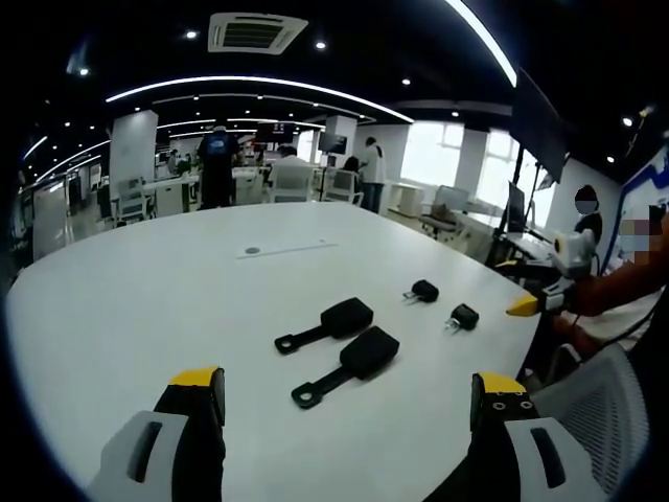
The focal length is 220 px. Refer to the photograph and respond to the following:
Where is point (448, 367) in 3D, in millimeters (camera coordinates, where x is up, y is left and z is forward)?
(-149, -158, 289)

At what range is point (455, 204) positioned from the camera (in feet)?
8.274

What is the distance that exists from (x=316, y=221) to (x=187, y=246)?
506mm

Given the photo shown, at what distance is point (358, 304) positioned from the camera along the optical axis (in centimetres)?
35.7

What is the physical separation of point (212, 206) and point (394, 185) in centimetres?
339.4

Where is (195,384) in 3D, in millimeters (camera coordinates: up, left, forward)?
(-53, 69, 75)

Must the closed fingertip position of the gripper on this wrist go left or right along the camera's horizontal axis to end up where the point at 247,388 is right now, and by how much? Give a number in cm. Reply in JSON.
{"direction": "left", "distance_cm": 12.3}

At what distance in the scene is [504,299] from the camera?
493 mm

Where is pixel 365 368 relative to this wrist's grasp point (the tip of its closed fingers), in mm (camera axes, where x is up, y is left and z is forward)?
(-65, -21, 142)

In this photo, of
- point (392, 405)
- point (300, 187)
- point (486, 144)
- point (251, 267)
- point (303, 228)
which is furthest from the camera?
point (486, 144)

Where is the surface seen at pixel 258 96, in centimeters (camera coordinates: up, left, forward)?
(418.0, 209.7, 382.4)

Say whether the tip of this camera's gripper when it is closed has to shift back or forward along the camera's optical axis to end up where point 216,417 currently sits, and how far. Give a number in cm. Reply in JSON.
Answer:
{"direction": "back", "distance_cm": 5.3}

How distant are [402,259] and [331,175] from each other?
3006 millimetres

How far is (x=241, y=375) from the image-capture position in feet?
0.775

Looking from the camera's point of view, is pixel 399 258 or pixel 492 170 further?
pixel 492 170

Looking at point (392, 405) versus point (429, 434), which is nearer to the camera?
point (429, 434)

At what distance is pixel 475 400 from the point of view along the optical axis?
0.261 ft

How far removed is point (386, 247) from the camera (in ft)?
2.328

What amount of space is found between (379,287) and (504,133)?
448.6 centimetres

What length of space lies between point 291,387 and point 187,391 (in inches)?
7.63

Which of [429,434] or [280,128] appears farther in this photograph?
[280,128]

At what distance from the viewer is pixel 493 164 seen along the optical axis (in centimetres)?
313.2

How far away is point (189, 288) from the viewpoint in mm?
373

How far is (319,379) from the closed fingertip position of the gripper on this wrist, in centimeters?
16.5

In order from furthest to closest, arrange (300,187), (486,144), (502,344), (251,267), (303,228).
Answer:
(486,144), (300,187), (303,228), (251,267), (502,344)

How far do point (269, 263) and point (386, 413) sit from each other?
16.47 inches

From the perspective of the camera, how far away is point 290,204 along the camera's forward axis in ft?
3.710
